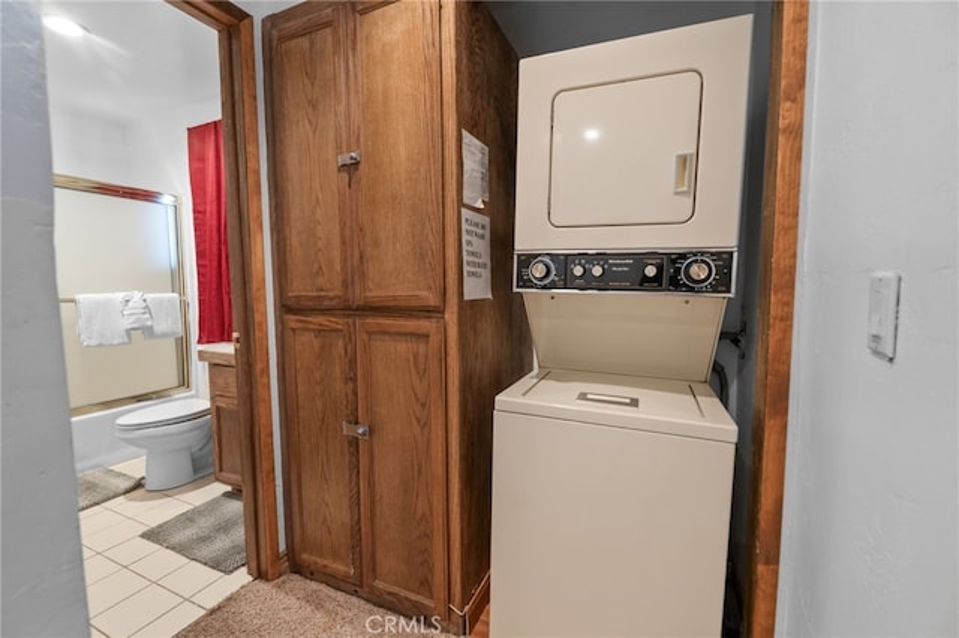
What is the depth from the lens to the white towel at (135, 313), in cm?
305.1
